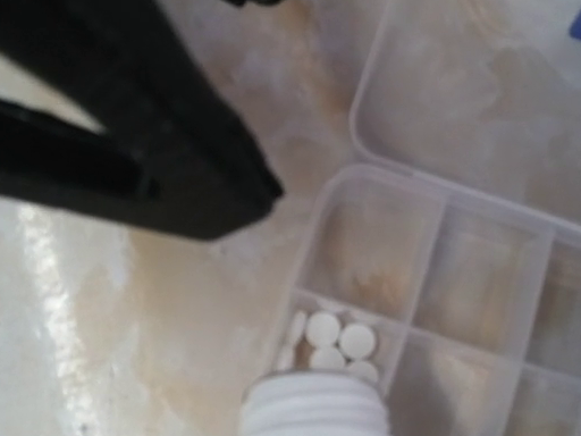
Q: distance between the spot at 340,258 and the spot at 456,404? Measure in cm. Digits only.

4.5

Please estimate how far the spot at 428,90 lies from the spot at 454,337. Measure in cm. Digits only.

6.5

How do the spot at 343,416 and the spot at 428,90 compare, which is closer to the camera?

spot at 343,416

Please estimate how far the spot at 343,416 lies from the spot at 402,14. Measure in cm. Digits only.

11.5

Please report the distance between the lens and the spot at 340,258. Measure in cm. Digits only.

14.0

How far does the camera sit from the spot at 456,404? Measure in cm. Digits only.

13.0

